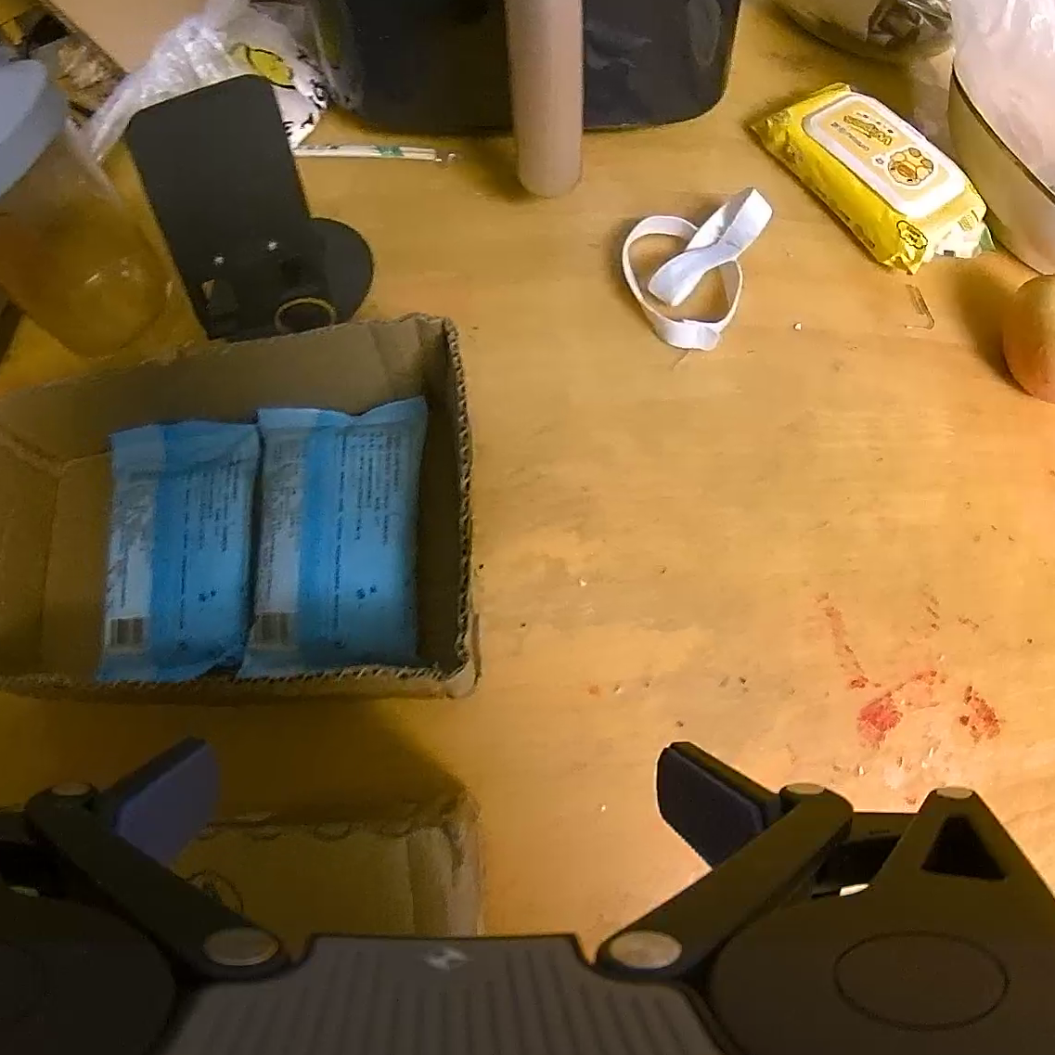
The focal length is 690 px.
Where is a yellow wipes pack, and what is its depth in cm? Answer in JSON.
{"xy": [906, 200], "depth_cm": 26.8}
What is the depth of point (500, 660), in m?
0.28
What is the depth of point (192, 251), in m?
0.26
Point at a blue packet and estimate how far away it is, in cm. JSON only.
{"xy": [339, 489], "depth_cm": 27.9}
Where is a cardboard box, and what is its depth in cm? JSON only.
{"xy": [400, 870], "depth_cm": 18.9}
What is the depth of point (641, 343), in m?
0.31
